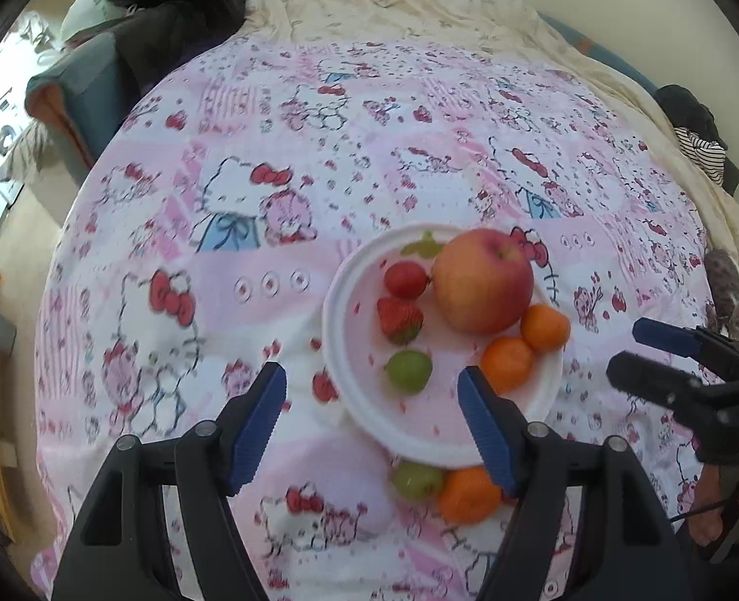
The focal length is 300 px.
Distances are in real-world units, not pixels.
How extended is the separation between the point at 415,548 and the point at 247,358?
0.184 m

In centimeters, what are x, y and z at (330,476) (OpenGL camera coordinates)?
(-2.4, -11.1, -16.4)

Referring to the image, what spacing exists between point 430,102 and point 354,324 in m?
0.354

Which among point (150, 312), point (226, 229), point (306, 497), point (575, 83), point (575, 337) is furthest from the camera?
point (575, 83)

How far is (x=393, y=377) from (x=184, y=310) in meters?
0.159

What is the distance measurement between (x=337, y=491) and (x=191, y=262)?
193 millimetres

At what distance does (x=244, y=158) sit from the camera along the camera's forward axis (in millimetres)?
273

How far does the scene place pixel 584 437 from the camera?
0.196 metres

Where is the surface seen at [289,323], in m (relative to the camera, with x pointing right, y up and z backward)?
(-0.059, -0.017, -0.214)

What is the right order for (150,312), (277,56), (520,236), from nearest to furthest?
1. (150,312)
2. (520,236)
3. (277,56)

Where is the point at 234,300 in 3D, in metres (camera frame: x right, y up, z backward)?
(-0.102, 0.000, -0.210)

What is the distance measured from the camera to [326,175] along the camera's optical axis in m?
0.275

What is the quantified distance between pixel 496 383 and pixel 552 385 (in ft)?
0.173

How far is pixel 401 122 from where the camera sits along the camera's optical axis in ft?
1.100

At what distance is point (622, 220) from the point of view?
11.77 inches

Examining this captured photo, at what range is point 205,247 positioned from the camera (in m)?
0.207

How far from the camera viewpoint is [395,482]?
16.9 cm

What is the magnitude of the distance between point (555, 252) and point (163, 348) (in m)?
0.367

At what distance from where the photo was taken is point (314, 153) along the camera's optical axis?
28.8 centimetres

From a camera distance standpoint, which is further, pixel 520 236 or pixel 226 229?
pixel 520 236

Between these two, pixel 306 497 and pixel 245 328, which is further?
pixel 245 328

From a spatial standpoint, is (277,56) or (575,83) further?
(575,83)

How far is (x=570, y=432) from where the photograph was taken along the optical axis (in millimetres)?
200
